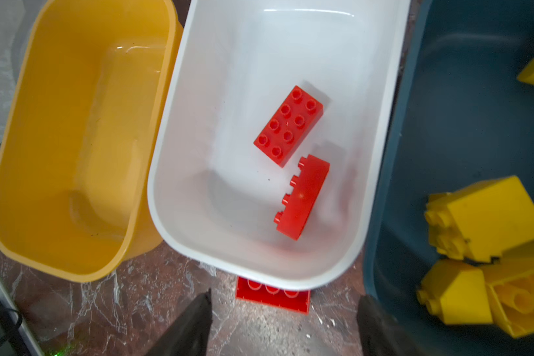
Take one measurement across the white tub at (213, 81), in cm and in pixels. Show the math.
Physical size ≈ 16.2 cm
Opposite edges: (167, 101), (384, 144)
Apparent size = √((384 − 167)² + (144 − 101)²) = 221 px
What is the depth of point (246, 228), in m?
0.213
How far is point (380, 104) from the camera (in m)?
0.144
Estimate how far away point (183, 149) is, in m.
0.192
